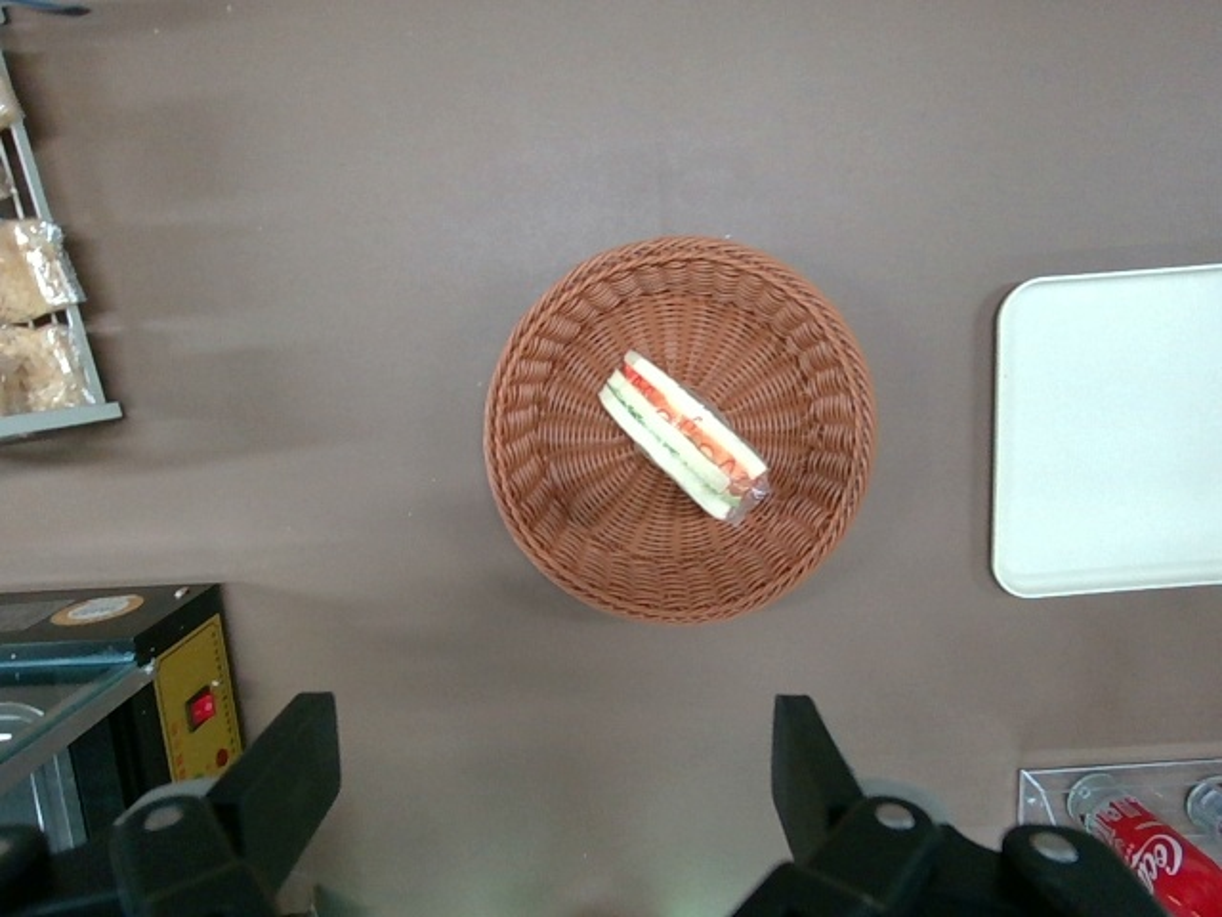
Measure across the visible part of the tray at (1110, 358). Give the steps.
Real span ≈ 26.6 cm
Edge pixels: (1107, 274), (1107, 591)
Span in pixels = 591 − 274 = 317 px
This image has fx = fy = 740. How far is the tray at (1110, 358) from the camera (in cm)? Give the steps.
Distance from the camera = focal length × real span / span in pixels = 740 × 26.6 / 317 = 62.1 cm
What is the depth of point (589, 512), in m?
0.609
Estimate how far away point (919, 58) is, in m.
0.556
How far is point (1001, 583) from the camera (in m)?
0.629
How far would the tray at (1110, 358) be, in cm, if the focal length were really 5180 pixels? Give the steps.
Distance from the camera = focal length × real span / span in pixels = 5180 × 26.6 / 317 = 434.7 cm
